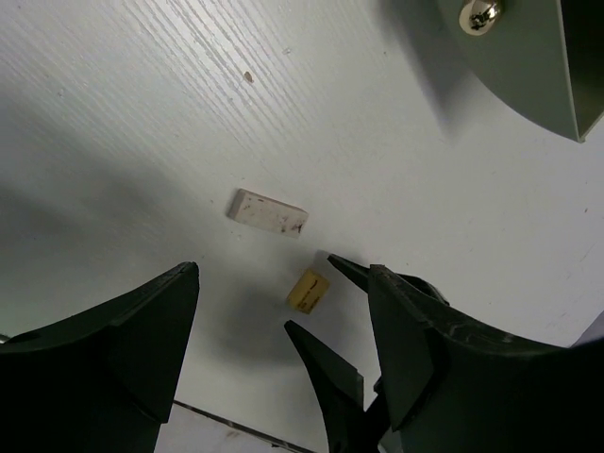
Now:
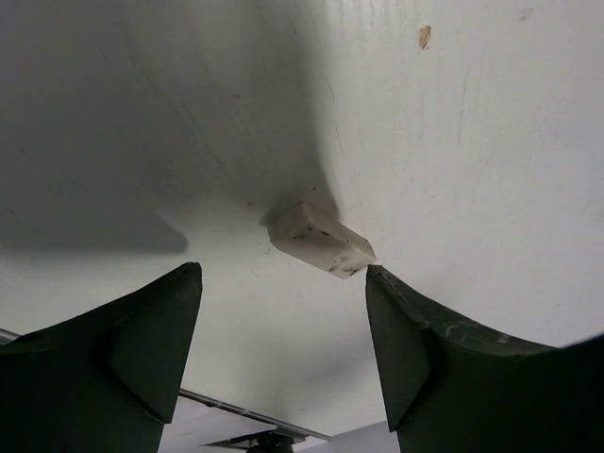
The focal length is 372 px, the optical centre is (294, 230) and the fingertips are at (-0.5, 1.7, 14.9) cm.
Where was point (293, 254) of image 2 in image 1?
[251, 224]
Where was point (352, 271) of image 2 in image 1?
[298, 228]
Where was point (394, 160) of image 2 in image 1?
[278, 145]
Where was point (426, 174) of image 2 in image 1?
[303, 147]
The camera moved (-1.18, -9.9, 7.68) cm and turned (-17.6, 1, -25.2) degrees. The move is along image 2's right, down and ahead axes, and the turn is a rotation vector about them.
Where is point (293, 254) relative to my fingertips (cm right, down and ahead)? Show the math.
In image 1: (251, 224)
Lens distortion: small
Corrected for the turn = (251, 224) rotated by (17.6, -1, 25.2) degrees = (275, 88)
Shift in y = 88 - 254 = -166 px
Pixels from centre = 88 - 230 = -142 px
Depth = (focal length · move down - pixels from centre · move ahead) / shift = (372 · (-9.9) - (-142) · 7.68) / (-166) = (-3682.8 - (-1090.56)) / (-166) = -2592.24 / (-166) = 15.6 cm
Right of the camera = (x - centre x) · depth / focal length = (293 - 294) · 15.6 / 372 = 0.0 cm
Down from the camera = (y - centre y) · depth / focal length = (254 - 230) · 15.6 / 372 = 1.0 cm
Offset = (right, down, depth) - fingertips = (0.0, 1.0, 15.6) - (-0.5, 1.7, 14.9) = (0.5, -0.7, 0.7) cm
Is that point where the fingertips would close? maybe
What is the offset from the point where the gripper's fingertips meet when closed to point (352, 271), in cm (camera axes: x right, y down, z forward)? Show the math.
In image 1: (298, 228)
Lens distortion: small
Corrected for the turn = (298, 228) rotated by (17.6, -1, 25.2) degrees = (318, 114)
Shift in y = 114 - 271 = -157 px
Pixels from centre = 114 - 230 = -116 px
Depth = (focal length · move down - pixels from centre · move ahead) / shift = (372 · (-9.9) - (-116) · 7.68) / (-157) = (-3682.8 - (-890.88)) / (-157) = -2791.92 / (-157) = 17.8 cm
Right of the camera = (x - centre x) · depth / focal length = (352 - 294) · 17.8 / 372 = 2.8 cm
Down from the camera = (y - centre y) · depth / focal length = (271 - 230) · 17.8 / 372 = 2.0 cm
Offset = (right, down, depth) - fingertips = (2.8, 2.0, 17.8) - (-0.5, 1.7, 14.9) = (3.3, 0.3, 2.9) cm
Is that point where the fingertips would close? no
